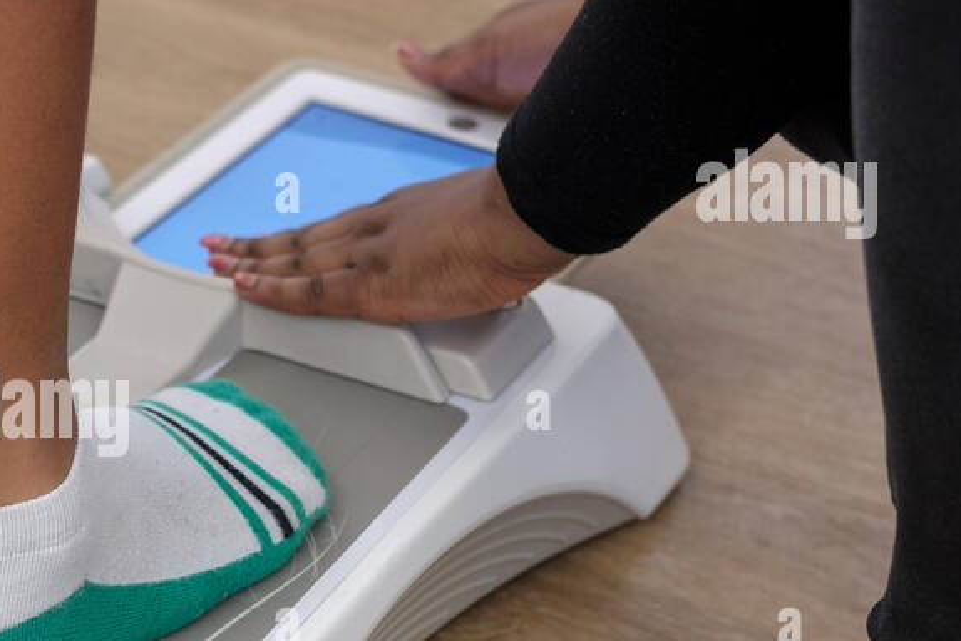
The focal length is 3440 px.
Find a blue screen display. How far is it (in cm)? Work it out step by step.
Location: (315, 168)
Edges: (138, 238), (489, 154)
Size in pixels = sqrt((489 - 138)^2 + (238 - 154)^2) = 361 px
Real size: about 18.4 cm
Distance = focal length * real size / size in pixels = 3440 * 18.4 / 361 = 175.3 cm
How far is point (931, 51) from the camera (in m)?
1.15
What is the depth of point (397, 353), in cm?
155.0
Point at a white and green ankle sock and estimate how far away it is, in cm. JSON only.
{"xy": [123, 534], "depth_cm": 136.7}
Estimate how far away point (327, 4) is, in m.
2.12
